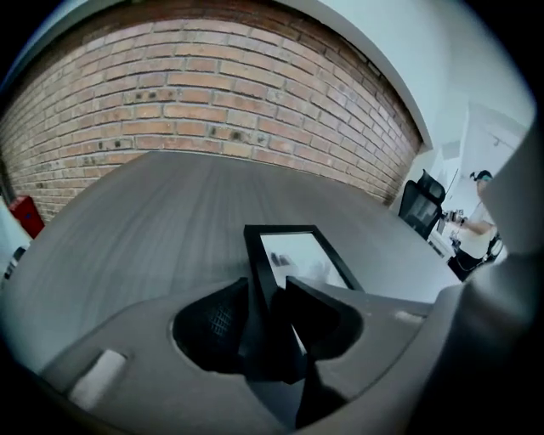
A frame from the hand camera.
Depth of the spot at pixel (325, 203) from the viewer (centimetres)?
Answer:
34.6 cm.
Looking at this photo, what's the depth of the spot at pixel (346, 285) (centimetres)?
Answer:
12.8 cm.
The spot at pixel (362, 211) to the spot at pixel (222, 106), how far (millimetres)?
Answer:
630 mm.
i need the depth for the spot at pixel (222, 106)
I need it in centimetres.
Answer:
37.0 cm.
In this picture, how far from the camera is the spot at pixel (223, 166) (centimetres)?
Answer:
37.5 cm.
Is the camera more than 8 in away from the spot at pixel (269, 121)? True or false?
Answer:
True.
